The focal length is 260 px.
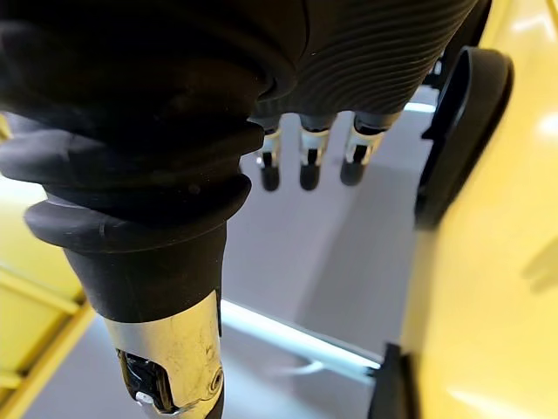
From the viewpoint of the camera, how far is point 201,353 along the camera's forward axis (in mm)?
90

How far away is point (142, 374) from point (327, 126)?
0.135 metres

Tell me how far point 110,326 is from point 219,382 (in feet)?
0.152

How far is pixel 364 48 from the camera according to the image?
0.236 feet

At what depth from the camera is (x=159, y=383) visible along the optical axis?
0.089 metres

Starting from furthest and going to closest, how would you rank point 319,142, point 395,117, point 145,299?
point 319,142, point 395,117, point 145,299

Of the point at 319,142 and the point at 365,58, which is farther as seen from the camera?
the point at 319,142

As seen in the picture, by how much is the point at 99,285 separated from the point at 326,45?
8.6 centimetres

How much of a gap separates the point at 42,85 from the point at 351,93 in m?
0.082

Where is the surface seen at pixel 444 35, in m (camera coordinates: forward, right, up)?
(0.072, 0.047, 0.051)

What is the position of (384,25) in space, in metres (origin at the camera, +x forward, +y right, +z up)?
(0.066, 0.028, 0.049)

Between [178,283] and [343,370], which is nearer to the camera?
[178,283]

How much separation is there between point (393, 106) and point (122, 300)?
0.111 meters

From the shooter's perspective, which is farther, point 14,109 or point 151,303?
point 151,303

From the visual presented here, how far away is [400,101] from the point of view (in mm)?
96

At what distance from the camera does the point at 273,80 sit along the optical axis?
6.5 centimetres

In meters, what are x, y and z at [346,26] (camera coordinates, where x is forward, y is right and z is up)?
(0.065, 0.018, 0.048)

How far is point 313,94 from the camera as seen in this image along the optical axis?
8.9 centimetres

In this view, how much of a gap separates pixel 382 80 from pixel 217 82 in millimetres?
59

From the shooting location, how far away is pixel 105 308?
0.074 metres

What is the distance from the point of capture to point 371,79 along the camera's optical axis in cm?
8.4

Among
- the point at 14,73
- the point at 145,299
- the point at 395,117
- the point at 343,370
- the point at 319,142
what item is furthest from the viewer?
the point at 343,370

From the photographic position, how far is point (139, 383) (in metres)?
0.089
